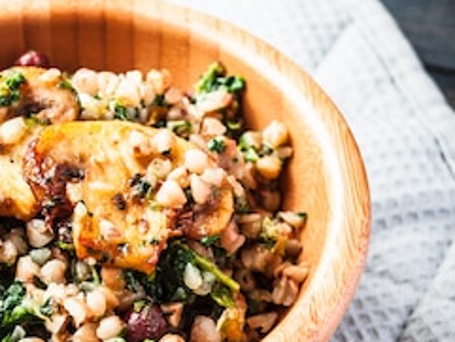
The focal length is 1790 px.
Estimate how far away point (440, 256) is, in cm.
48.1
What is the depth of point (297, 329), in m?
0.395
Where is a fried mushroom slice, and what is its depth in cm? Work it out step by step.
Position in the image: (123, 189)
Opposite edges: (25, 155), (227, 223)
Size in pixels = √((227 - 25)² + (223 - 155)²) = 213 px
Actual size ≈ 4.8 cm
Distance = focal length · actual size / size in pixels = 1790 · 4.8 / 213 = 40.3 cm
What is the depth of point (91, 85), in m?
0.438
